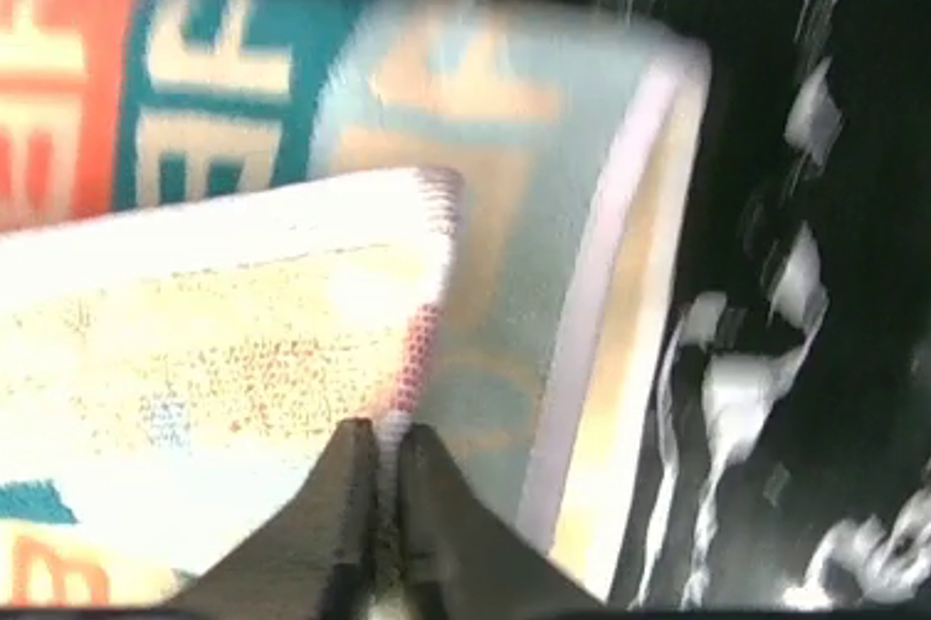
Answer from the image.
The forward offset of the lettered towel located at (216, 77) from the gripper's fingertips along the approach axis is 11.1 cm.
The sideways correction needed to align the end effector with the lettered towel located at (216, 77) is 4.1 cm left.
